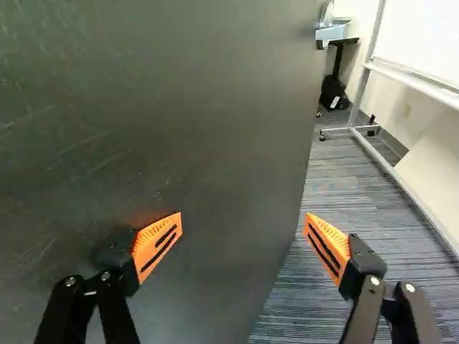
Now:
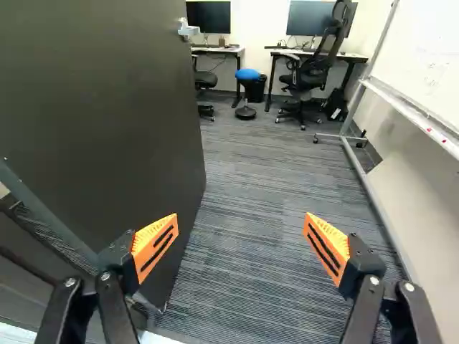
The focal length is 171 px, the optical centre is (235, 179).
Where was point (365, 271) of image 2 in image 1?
on the gripper
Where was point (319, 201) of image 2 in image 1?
[349, 212]
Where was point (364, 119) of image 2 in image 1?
[370, 103]
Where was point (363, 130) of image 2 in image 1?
[372, 116]
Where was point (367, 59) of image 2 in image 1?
[358, 39]
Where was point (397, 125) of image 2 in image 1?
[414, 106]
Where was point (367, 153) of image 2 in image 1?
[382, 141]
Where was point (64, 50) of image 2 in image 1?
out of view
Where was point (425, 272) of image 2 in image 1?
out of view
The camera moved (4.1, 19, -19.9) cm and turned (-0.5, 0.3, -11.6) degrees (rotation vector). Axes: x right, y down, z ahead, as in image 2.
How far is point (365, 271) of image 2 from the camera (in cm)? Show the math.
Match in image 1: it moves with the camera, so can't triangulate
Estimated depth ≈ 10.9 cm
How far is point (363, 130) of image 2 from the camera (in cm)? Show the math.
Match in image 1: (372, 116)
Lens distortion: small
Without the rotation = (372, 116) rotated by (0.5, -0.3, 11.6) degrees = (381, 143)
Shift in x = 381 - 363 = 18 px
Pixels from centre = 381 - 235 = 146 px
Depth = (focal length * move right - pixels from centre * move ahead) / shift = (171 * 4.1 - 146 * (-19.9)) / 18 = (701.1 - (-2905.4)) / 18 = 3606.5 / 18 = 200.4 cm
